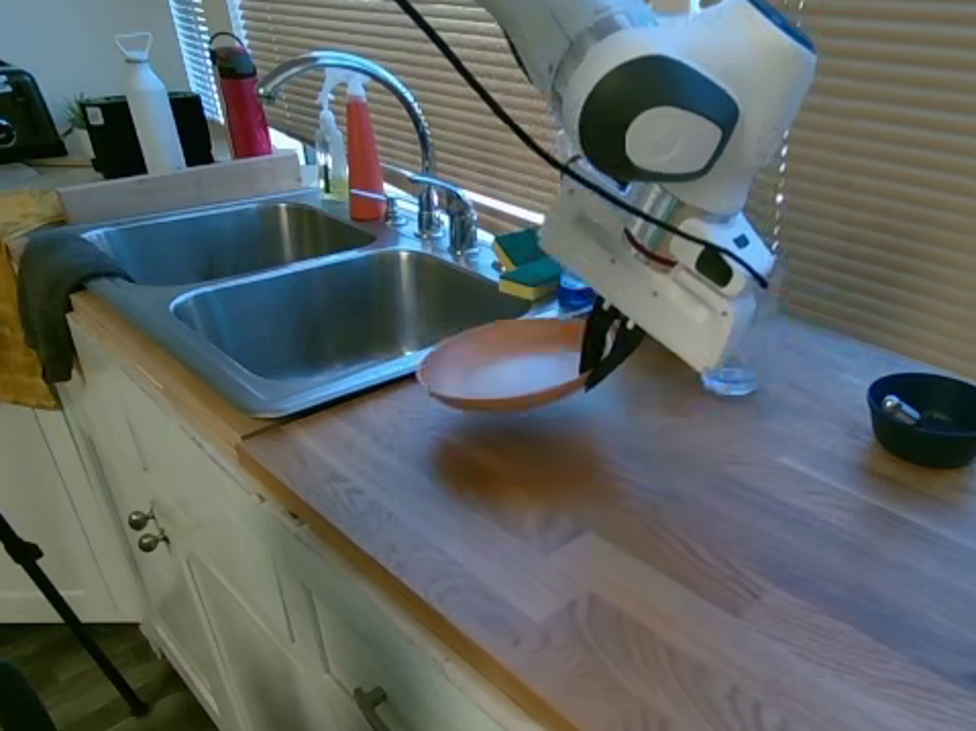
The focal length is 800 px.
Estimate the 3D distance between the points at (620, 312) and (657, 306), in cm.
4.2
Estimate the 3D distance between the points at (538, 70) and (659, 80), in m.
0.104
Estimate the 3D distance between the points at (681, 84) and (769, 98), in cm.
7.7
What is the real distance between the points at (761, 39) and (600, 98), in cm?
11.3
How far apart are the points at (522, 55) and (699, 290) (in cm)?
20.9
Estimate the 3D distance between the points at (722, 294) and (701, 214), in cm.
6.2
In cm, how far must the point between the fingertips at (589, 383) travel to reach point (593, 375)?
2.2
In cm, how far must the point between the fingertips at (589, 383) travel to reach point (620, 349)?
6.2
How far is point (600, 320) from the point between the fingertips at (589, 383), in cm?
7.2
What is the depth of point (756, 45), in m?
0.506
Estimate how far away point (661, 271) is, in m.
0.644
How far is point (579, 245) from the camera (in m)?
0.673
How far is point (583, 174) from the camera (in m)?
0.660
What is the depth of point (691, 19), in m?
0.501
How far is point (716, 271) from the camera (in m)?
0.598
